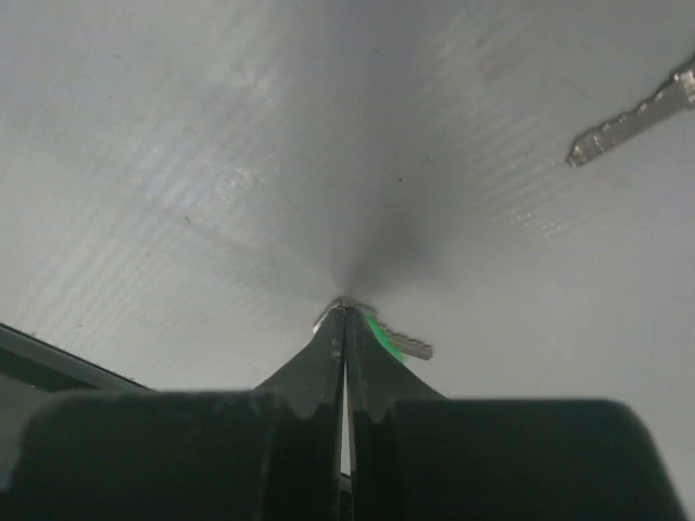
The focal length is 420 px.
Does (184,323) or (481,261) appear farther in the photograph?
(184,323)

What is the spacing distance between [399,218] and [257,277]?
0.179 ft

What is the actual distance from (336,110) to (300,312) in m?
0.08

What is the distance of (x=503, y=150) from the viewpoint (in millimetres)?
115

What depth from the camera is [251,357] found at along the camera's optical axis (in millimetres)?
185

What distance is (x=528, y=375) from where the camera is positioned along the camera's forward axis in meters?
0.19

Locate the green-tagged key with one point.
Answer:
(382, 333)

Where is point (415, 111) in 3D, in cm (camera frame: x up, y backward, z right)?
(3.9, -10.8, 1.7)

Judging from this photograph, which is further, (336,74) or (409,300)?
(409,300)

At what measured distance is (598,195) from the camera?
0.409 feet

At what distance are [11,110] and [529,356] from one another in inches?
7.76

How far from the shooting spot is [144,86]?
0.10m

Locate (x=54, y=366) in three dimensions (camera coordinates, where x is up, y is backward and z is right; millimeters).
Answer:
(-46, -191, -134)

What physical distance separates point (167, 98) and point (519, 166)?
0.312 ft

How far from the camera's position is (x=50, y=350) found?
0.601 ft

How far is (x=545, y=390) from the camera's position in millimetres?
201

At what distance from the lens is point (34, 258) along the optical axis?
14.5 centimetres

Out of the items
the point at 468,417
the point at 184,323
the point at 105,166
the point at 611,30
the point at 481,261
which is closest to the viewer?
the point at 468,417
